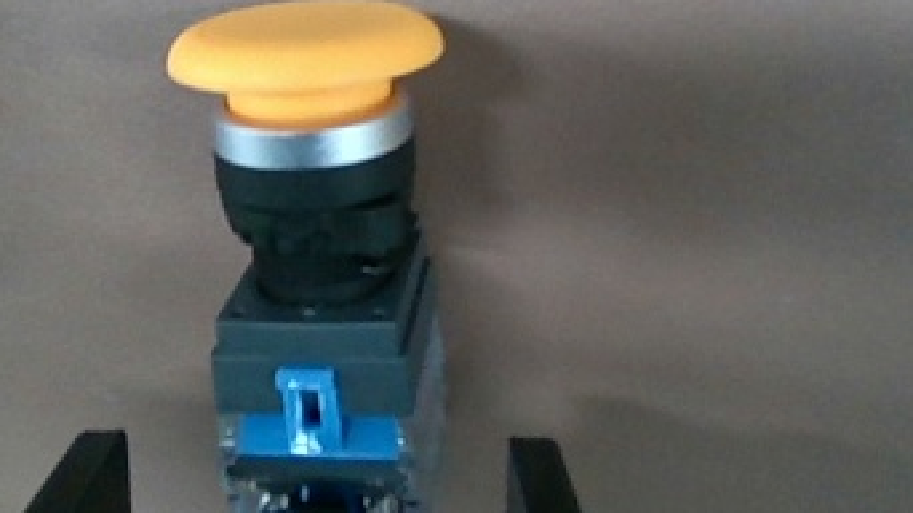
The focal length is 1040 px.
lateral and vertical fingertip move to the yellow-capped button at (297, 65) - left by 0.002m, up by 0.068m
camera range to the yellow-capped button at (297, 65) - 0.139m
